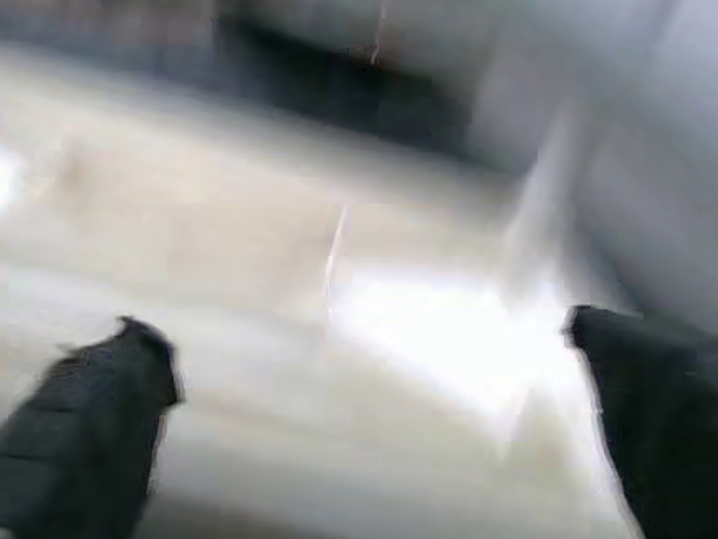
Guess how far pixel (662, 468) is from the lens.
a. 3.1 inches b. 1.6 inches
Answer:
a.
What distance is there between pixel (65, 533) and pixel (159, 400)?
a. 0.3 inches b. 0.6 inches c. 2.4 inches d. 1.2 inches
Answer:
d.
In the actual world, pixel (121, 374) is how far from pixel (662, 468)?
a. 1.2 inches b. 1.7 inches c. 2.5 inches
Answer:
c.
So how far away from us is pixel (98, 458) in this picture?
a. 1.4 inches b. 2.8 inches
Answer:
b.
